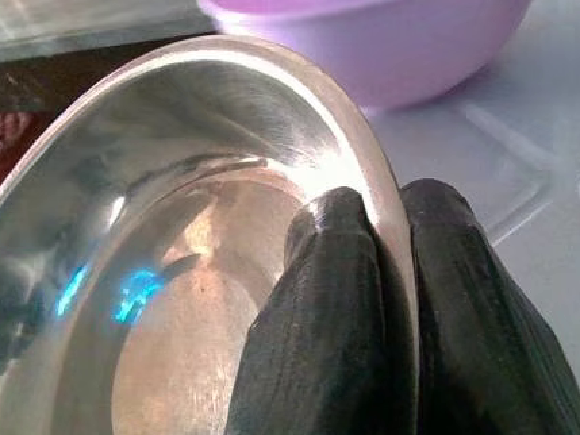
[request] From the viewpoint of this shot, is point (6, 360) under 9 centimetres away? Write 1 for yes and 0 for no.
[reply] 0
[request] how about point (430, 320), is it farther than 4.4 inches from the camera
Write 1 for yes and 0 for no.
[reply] 0
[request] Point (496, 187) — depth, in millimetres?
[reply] Around 171 millimetres
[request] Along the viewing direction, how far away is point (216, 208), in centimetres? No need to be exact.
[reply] Around 16 centimetres
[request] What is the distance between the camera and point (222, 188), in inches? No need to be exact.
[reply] Around 6 inches
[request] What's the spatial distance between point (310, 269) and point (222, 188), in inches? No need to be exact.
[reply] Around 4 inches
